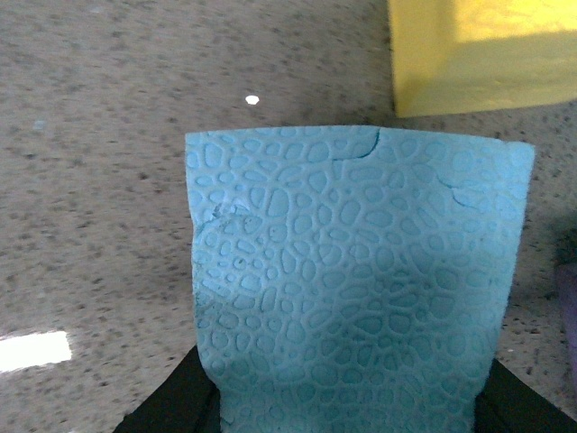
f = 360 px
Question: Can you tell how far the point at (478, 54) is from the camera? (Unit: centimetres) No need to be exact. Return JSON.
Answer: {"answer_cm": 7}

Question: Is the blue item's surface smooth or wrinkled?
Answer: Wrinkled

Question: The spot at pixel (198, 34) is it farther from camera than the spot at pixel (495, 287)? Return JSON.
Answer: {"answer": true}

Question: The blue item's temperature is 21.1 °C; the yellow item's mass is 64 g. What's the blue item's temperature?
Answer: 21.1 °C

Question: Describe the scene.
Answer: A light blue object with a crinkled surface fills the middle of the view, with dark gripper parts at the bottom edge. It is over a speckled grey-brown surface with bright reflections. Part of a yellow object shows at the top right, and something purple is at the right edge.

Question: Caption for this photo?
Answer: Gripper at a crinkled blue item

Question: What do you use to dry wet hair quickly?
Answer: A hair dryer

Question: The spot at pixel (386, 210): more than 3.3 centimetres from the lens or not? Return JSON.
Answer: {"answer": true}

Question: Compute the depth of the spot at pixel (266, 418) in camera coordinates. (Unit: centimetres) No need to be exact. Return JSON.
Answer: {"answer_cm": 7}

